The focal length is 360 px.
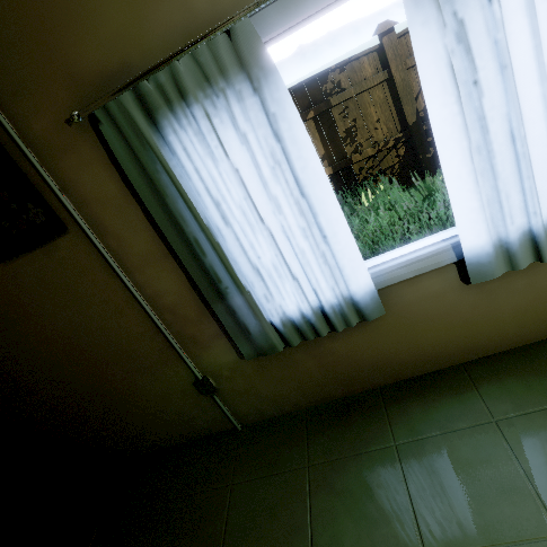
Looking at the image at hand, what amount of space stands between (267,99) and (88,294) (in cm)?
147

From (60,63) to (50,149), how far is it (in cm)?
38

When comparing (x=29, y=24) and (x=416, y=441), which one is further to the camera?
(x=416, y=441)

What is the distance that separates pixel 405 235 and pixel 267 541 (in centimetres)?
364

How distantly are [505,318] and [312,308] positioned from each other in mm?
1061

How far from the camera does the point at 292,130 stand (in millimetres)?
1516

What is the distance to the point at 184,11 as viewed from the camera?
4.46 feet

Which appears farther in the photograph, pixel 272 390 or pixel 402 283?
pixel 272 390

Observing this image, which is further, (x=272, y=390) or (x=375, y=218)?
(x=375, y=218)

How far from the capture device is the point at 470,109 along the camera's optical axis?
4.79 ft

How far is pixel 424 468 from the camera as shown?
182cm

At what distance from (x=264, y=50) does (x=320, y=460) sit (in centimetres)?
208

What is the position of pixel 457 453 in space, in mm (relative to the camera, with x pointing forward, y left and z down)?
(1806, -886, 867)

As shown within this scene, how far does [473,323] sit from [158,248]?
177cm

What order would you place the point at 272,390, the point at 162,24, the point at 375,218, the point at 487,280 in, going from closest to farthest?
1. the point at 162,24
2. the point at 487,280
3. the point at 272,390
4. the point at 375,218

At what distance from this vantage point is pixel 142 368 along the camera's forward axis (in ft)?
7.66

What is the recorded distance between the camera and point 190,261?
1.86 meters

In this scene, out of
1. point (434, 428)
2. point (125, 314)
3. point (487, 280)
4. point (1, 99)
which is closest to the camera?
point (1, 99)

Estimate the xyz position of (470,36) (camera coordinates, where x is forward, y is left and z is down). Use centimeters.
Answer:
(133, -74, -89)

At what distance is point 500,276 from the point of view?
1.89m

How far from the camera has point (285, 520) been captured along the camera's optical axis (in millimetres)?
1920

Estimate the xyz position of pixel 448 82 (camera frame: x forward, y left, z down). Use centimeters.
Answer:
(140, -68, -75)

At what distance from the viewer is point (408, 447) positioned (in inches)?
76.3
